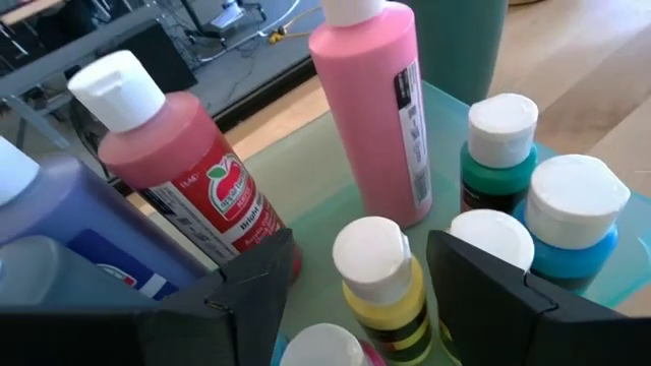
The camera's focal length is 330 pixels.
With respect to the yellow bottle located at (x=376, y=263), does the tall pink bottle located at (x=362, y=45) appear down or up in the frame?
up

Take the yellow bottle located at (x=376, y=263) as the reference point: in the frame, is the tall red bottle located at (x=166, y=150) up or down from it?
up

Moving the tall red bottle located at (x=166, y=150) toward the yellow bottle located at (x=376, y=263): is that a move to the left or to the right in this view?
right

The tall red bottle located at (x=166, y=150) stays put; if you carried the tall pink bottle located at (x=362, y=45) there, would you move it right or left across the image?
left

